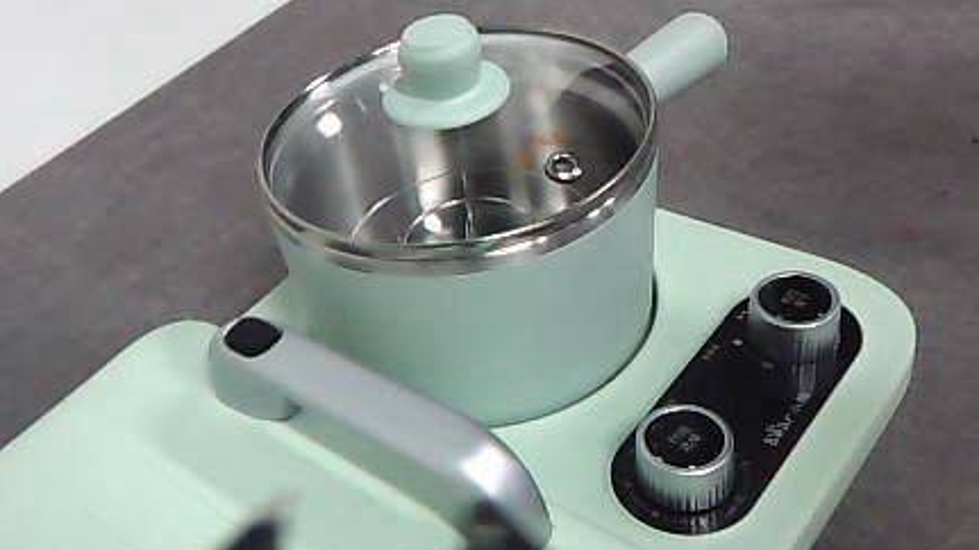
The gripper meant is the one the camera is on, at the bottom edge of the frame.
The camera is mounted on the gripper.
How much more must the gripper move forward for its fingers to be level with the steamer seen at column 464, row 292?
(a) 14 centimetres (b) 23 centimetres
b
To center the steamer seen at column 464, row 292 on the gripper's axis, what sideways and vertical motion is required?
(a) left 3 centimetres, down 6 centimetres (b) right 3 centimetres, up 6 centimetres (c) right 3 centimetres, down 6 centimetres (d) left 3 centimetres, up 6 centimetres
c
